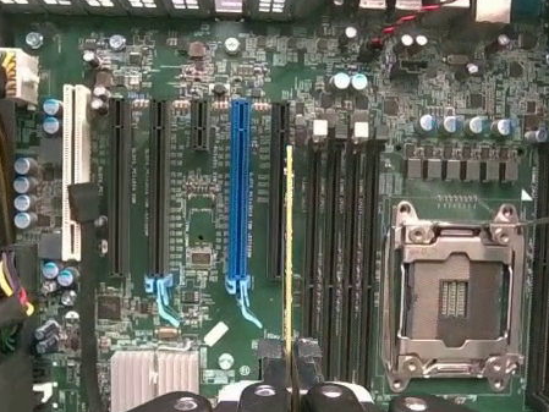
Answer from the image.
Where in the image do you see an open processor socket, and how far from the camera (in centimetres)? (451, 296), 25.9 cm
